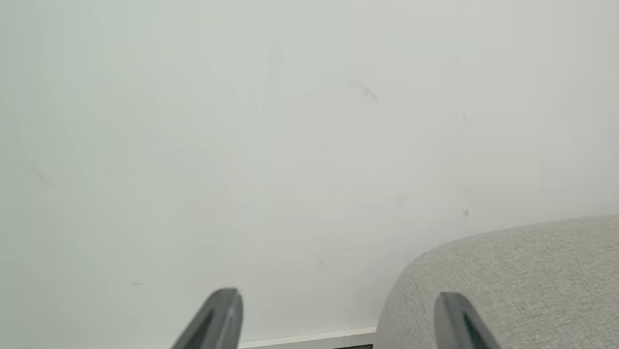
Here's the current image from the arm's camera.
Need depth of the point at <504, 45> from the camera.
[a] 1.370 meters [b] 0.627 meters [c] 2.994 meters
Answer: b
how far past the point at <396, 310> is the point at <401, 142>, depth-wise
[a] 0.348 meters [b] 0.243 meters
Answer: b
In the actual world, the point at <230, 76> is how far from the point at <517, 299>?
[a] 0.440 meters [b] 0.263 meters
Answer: a
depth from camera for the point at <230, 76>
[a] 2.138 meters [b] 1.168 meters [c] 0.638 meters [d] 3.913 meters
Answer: c
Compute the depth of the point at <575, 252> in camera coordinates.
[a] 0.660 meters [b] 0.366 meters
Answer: b
